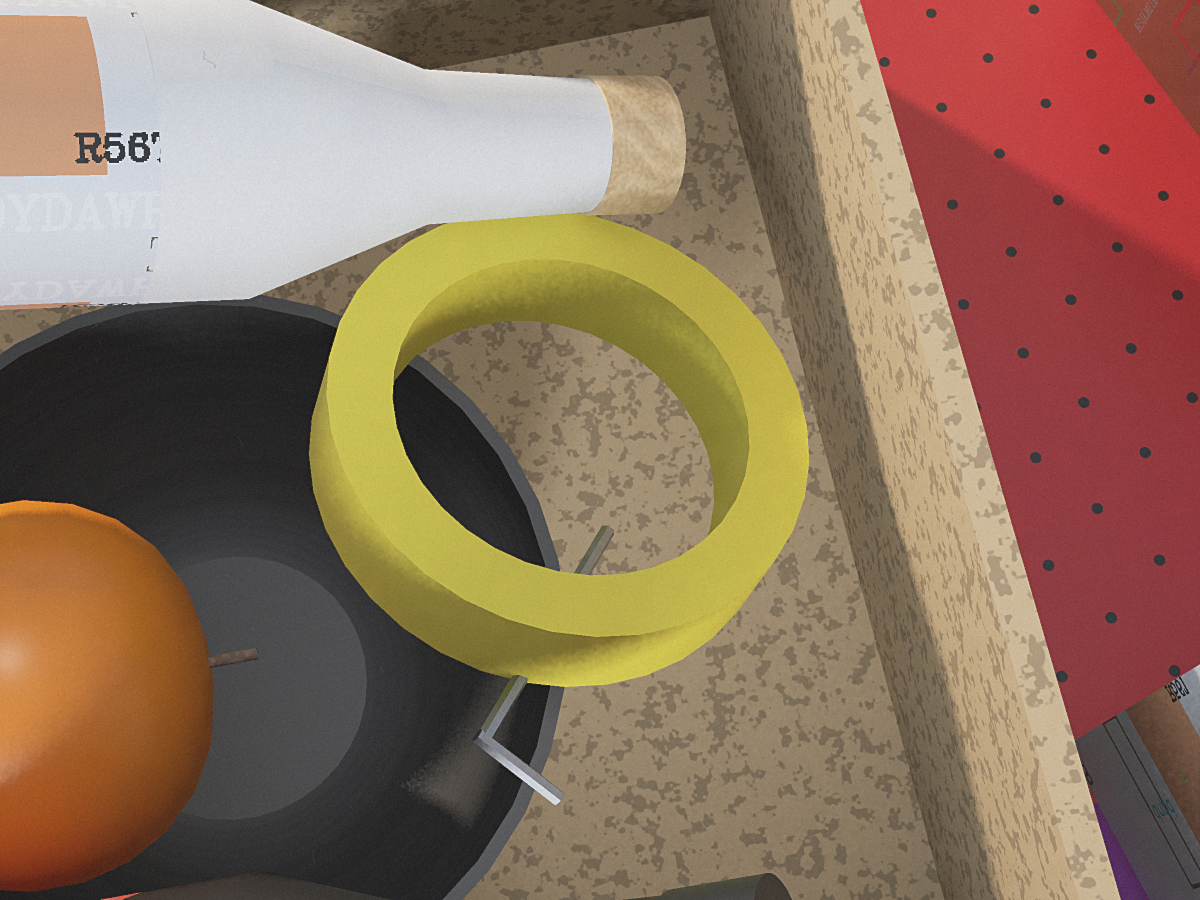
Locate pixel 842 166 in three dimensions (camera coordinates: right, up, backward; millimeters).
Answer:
(50, 58, -417)

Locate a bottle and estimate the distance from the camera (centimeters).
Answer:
(278, 149), 38.0 centimeters

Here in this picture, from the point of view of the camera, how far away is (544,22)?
51.6 centimetres

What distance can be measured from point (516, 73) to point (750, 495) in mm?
161

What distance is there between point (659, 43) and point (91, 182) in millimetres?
204

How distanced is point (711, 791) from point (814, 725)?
2.9 cm

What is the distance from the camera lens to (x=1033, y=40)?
1.757 feet

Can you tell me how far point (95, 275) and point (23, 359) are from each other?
72 millimetres

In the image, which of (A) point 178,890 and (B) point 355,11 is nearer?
(A) point 178,890

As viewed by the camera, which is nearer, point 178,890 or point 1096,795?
point 178,890

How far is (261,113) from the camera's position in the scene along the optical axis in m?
0.38

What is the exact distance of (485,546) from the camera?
39.6 centimetres

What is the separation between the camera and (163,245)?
37.8 centimetres

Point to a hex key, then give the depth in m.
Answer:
(516, 688), 0.406 m

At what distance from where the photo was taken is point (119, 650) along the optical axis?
15.44 inches

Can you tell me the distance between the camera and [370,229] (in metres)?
0.41

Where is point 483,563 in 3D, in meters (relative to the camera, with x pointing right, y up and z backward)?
(-0.023, -0.022, -0.394)

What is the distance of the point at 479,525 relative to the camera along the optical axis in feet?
1.50

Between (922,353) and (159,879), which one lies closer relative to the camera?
(922,353)
